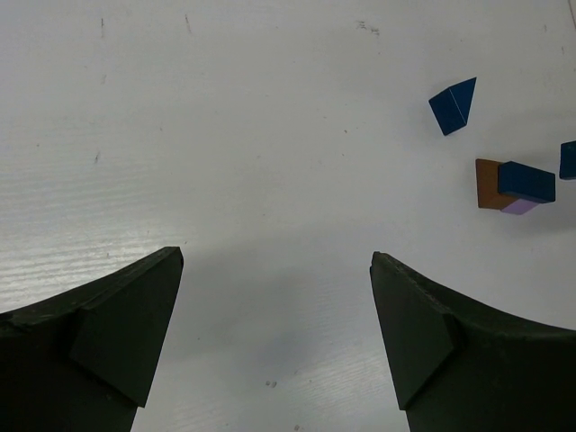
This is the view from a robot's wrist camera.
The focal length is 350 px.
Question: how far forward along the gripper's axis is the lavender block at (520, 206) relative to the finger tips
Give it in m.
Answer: approx. 0.160 m

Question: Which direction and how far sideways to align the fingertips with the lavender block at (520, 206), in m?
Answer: right 0.245 m

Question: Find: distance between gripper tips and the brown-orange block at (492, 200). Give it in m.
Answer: approx. 0.292 m

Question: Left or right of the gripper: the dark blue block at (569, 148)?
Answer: right

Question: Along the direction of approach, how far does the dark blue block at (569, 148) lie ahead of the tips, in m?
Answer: approx. 0.159 m

